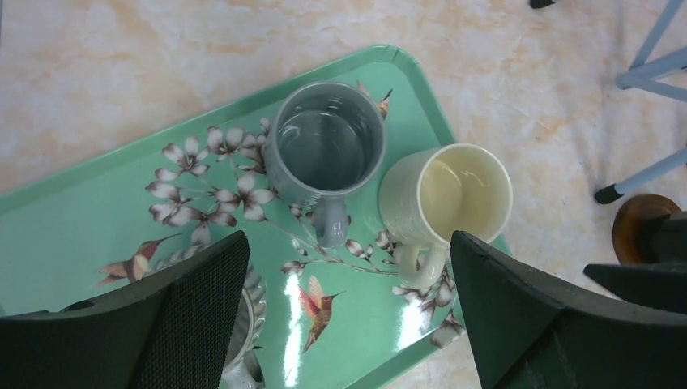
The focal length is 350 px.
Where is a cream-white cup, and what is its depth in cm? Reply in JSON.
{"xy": [445, 190], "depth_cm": 37.3}
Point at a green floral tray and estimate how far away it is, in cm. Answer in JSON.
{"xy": [177, 190], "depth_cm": 32.3}
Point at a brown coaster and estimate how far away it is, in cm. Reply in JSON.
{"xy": [645, 211], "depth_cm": 43.0}
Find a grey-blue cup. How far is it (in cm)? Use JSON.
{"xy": [325, 146], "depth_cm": 35.2}
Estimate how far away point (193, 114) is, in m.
0.34
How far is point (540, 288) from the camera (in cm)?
8.4
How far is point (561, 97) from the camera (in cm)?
42.9
